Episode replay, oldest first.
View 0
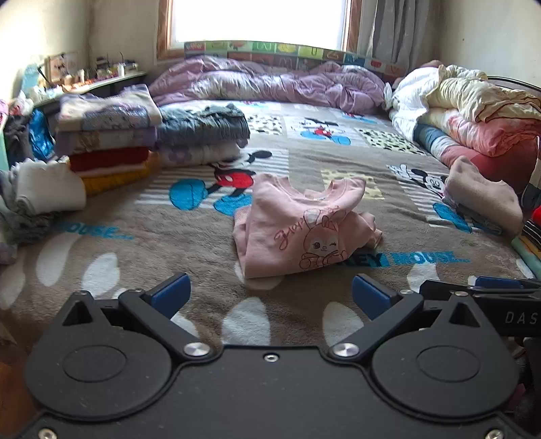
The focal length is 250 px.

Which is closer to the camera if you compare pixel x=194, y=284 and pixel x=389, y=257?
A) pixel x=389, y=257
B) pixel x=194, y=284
B
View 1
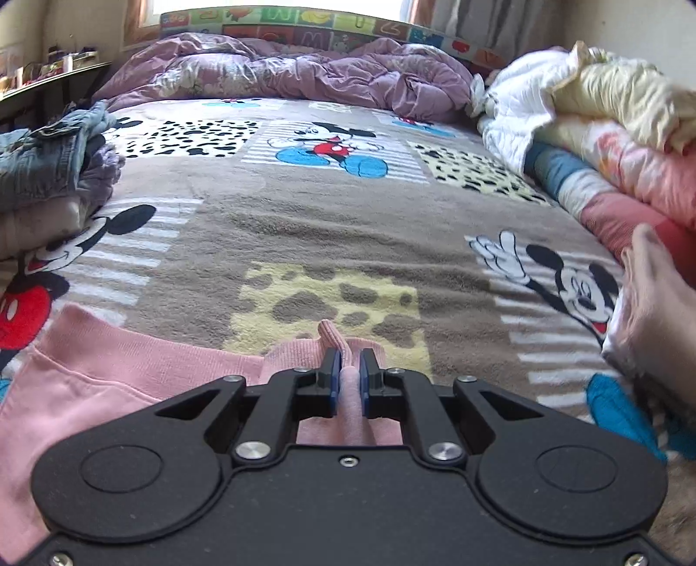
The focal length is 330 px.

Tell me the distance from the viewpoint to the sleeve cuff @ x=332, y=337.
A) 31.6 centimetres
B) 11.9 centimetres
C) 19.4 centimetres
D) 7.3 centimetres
C
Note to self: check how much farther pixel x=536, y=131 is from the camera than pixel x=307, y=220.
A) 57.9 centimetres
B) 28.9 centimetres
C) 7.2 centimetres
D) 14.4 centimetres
B
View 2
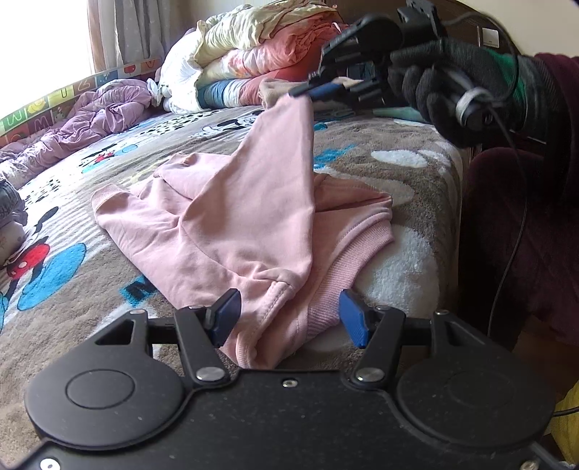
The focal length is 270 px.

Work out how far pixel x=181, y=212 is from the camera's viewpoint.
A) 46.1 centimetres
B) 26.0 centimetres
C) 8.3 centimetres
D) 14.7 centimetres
B
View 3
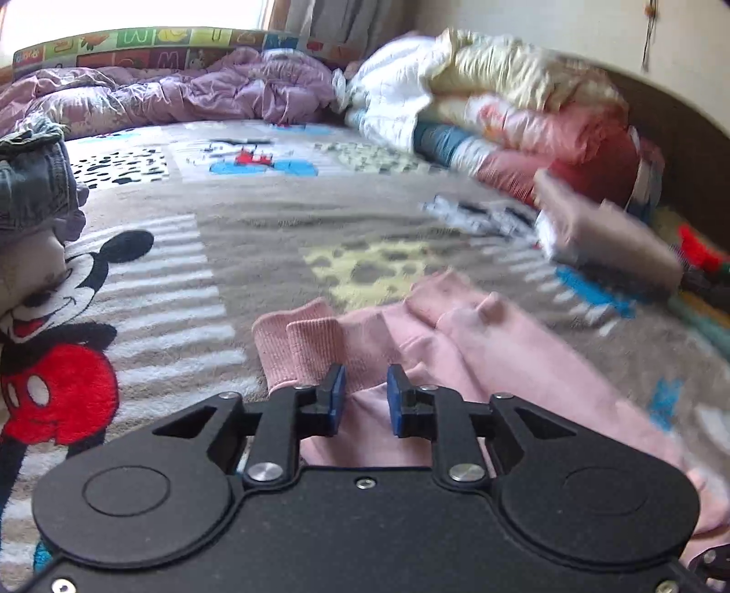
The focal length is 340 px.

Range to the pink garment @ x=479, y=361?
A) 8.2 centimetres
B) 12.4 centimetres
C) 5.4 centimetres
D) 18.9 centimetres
D
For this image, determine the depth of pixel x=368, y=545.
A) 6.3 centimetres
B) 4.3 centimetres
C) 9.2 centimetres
B
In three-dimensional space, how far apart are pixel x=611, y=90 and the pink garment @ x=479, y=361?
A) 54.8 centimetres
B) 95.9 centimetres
B
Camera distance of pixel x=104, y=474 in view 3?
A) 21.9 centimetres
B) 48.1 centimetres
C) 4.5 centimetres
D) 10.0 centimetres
C
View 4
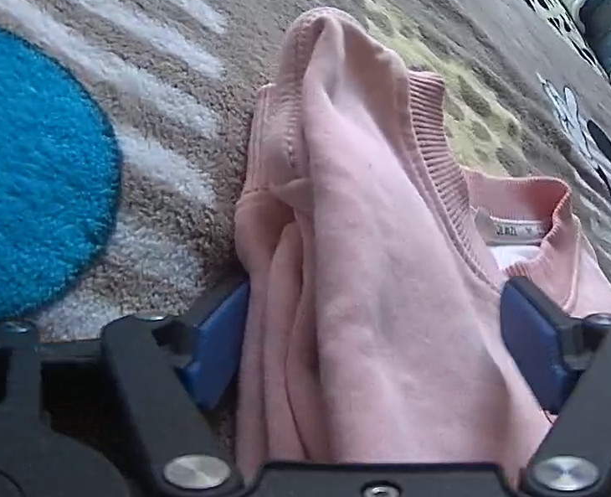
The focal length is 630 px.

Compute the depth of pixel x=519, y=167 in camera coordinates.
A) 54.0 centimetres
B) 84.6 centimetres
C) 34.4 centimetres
C
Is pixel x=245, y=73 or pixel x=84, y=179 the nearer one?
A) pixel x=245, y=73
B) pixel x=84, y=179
B
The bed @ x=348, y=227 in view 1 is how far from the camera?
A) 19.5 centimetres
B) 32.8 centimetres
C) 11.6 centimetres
B
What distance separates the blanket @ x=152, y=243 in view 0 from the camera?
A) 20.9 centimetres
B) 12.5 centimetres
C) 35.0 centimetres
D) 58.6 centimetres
C
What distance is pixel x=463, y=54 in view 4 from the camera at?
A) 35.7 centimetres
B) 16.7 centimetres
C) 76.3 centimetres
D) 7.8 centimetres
A
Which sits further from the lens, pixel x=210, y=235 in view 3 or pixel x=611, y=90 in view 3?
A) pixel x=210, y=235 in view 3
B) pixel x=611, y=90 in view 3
B
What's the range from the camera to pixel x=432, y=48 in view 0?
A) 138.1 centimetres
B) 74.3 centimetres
A
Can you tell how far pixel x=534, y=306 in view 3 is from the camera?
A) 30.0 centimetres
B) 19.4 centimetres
A
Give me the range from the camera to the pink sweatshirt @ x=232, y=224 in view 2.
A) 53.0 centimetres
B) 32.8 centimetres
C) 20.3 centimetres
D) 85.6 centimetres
C
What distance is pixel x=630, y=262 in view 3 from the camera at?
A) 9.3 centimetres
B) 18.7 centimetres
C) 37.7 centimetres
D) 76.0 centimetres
C
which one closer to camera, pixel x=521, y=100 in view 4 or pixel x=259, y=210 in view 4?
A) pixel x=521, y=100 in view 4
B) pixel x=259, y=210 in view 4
B
